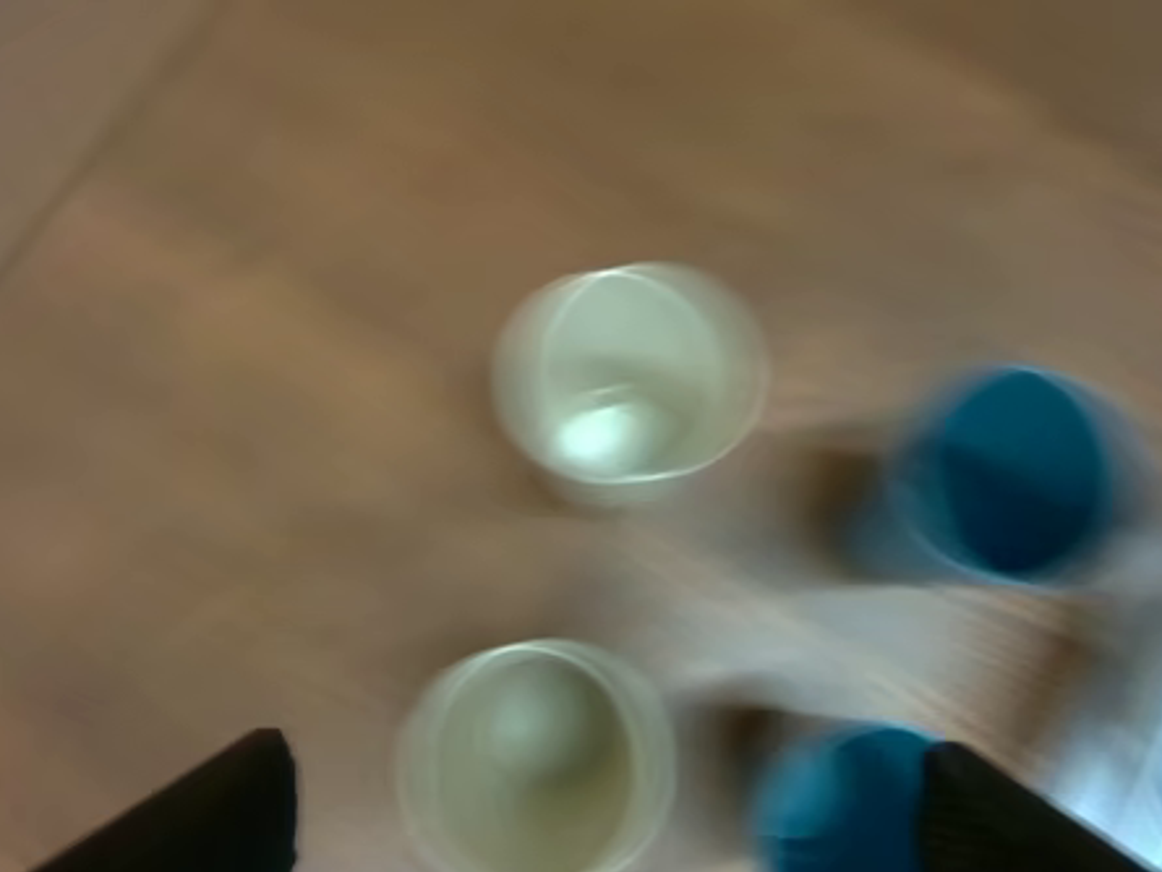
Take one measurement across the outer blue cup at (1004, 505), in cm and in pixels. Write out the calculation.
Real size ~ 10.1 cm
Opposite edges: (916, 425), (1078, 572)
Size in the image = sqrt((1078 - 916)**2 + (572 - 425)**2) = 219 px
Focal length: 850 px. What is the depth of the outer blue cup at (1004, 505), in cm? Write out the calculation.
Distance from the camera = focal length * real size / size in the image = 850 * 10.1 / 219 = 39.2 cm
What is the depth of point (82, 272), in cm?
52.8
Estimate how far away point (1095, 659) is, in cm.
48.7
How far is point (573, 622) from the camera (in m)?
0.488
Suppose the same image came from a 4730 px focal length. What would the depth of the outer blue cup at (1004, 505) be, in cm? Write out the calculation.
Distance from the camera = focal length * real size / size in the image = 4730 * 10.1 / 219 = 218.1 cm
